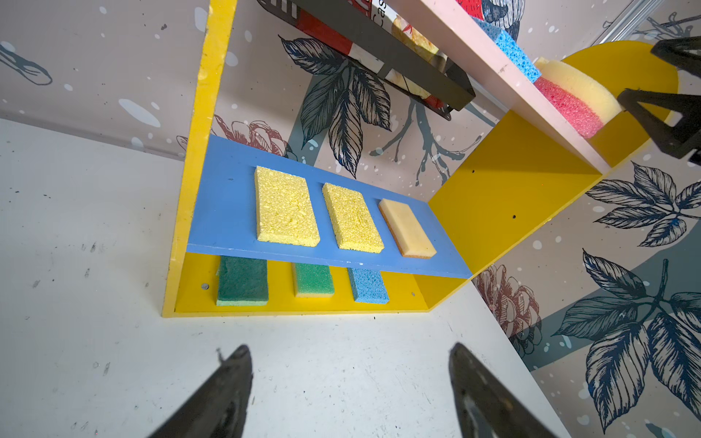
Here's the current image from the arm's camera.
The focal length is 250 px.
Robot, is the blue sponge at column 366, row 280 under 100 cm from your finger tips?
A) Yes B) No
A) Yes
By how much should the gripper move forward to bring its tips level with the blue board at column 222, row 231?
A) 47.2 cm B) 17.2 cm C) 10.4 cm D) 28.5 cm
B) 17.2 cm
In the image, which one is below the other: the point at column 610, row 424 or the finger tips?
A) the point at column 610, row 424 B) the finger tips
A) the point at column 610, row 424
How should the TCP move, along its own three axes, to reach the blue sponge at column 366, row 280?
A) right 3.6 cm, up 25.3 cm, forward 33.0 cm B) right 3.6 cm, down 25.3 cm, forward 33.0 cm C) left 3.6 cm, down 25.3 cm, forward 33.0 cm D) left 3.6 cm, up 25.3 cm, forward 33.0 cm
B) right 3.6 cm, down 25.3 cm, forward 33.0 cm
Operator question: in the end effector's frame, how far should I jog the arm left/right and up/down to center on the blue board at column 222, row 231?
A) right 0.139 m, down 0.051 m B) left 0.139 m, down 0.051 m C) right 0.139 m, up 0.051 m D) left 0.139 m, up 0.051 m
B) left 0.139 m, down 0.051 m
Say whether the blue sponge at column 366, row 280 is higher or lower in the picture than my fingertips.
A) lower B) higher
B) higher
